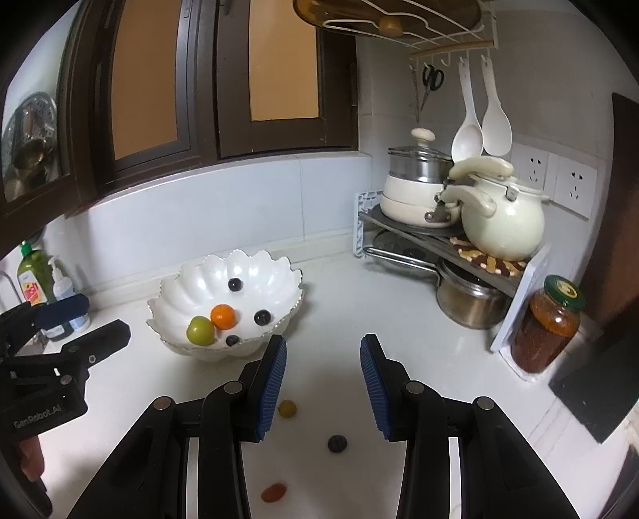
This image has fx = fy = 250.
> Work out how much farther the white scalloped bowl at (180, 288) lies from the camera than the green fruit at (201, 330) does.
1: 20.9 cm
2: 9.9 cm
2: 9.9 cm
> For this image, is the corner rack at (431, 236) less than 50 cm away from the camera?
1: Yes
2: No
1: Yes
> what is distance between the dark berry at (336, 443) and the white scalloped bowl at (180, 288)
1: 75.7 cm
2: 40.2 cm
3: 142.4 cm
2: 40.2 cm
